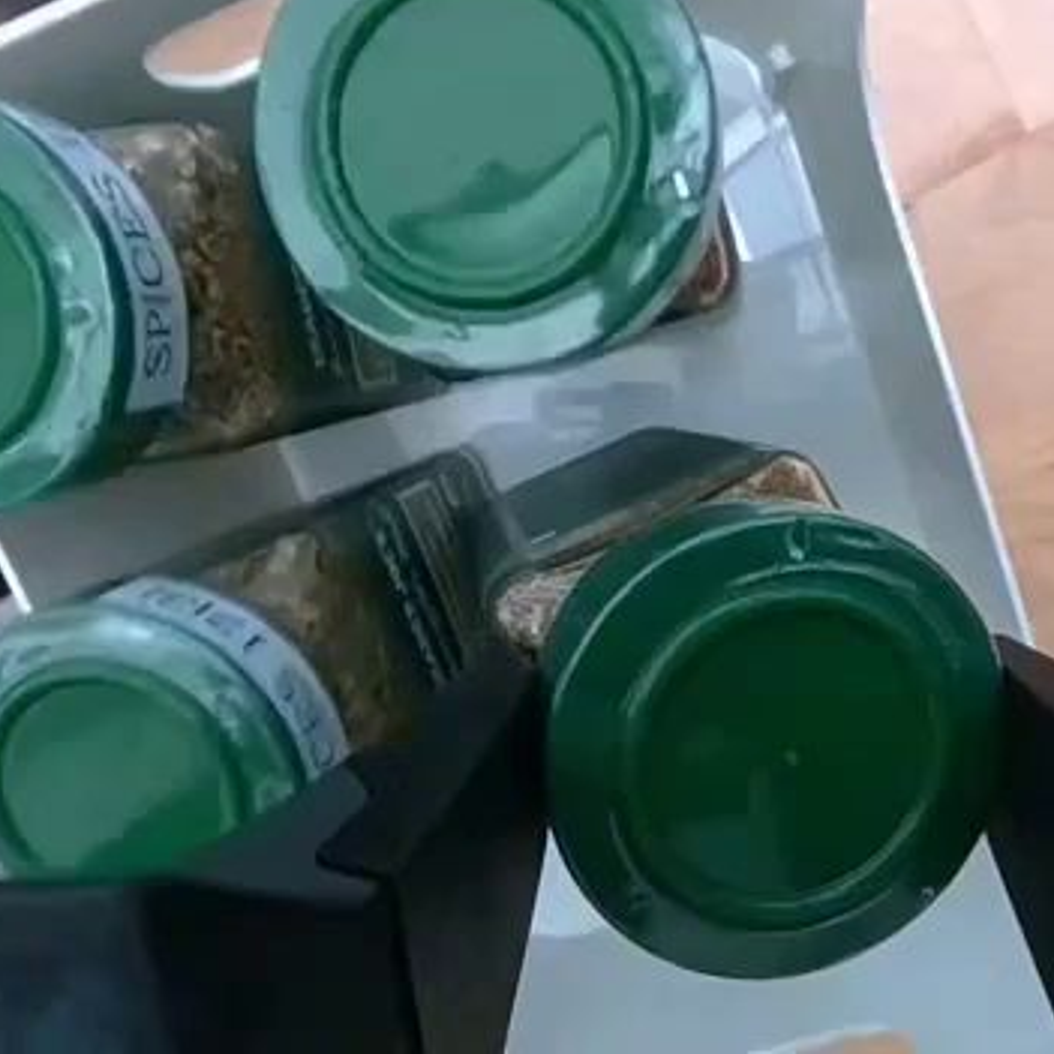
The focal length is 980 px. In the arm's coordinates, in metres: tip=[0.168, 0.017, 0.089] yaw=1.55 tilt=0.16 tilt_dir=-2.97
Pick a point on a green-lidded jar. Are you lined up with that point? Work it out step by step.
Green-lidded jar: at (776, 737)
Where the gripper would land: (749, 693)
Gap right in the image ≈ 0.001 m
Gap up in the image ≈ 0.003 m
Image right, in the arm's axes = (cos(yaw), sin(yaw)) = (cos(1.55), sin(1.55)) = (0.021, 1.000)
Image up, in the arm's axes = (-sin(yaw), cos(yaw)) = (-1.000, 0.021)
Move = gap right · image right + gap up · image up = 0.001 · (0.021, 1.000) + 0.003 · (-1.000, 0.021) = (-0.003, 0.001) m
Target = tip + move = (0.168, 0.017) + (-0.003, 0.001) = (0.165, 0.018) m
Distance to move = √((-0.003)² + 0.001²) = 0.003 m
Lined up (within 0.02 m)? 0.003 < 0.02, so yes
